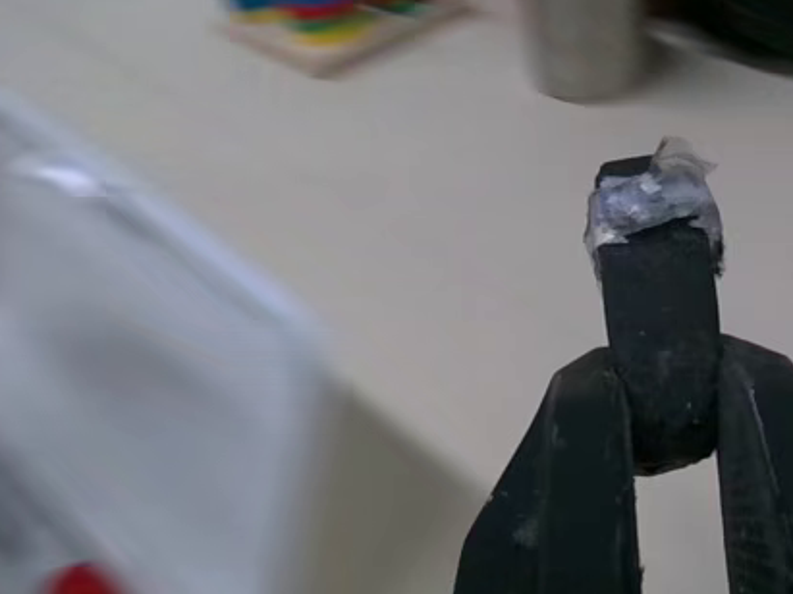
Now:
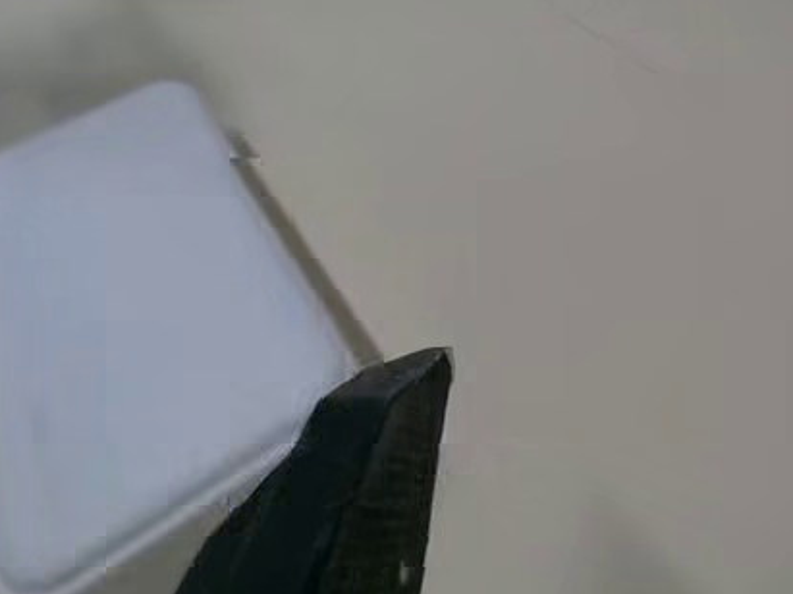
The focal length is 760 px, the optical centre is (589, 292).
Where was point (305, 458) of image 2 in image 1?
on the gripper
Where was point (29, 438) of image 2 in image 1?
out of view
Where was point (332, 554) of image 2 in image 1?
on the gripper
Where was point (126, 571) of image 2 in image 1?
out of view
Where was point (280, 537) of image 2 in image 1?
on the gripper
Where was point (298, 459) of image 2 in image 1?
on the gripper
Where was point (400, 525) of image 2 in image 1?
on the gripper
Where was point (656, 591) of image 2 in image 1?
out of view
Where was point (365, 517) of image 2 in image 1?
on the gripper
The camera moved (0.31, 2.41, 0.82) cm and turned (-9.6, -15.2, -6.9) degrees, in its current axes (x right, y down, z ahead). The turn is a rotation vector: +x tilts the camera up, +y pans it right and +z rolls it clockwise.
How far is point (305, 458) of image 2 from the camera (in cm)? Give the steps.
Match in image 1: it moves with the camera, so can't triangulate
Depth ~ 6.9 cm
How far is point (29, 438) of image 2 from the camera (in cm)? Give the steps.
Match in image 1: out of view, so can't triangulate
Depth ~ 19.5 cm
